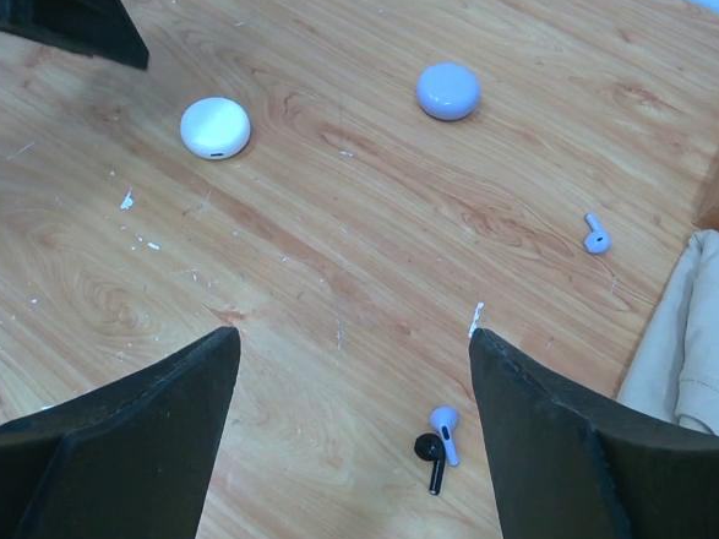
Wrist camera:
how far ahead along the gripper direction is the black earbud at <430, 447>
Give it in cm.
The approach depth from the fingertips to the black earbud at <430, 447> is about 2.1cm.
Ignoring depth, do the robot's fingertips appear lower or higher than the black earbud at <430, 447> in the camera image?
In the camera image, the robot's fingertips appear higher than the black earbud at <430, 447>.
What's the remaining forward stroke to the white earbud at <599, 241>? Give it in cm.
The axial distance from the jaws to the white earbud at <599, 241> is 15.2cm.
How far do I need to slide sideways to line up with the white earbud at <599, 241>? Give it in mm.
Seen from the wrist camera, the white earbud at <599, 241> is offset from the fingertips by 163mm right.
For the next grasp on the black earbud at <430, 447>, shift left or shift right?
Relative to my fingers, the black earbud at <430, 447> is on my right.
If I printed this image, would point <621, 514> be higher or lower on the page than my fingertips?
In the image, point <621, 514> appears lower than the fingertips.
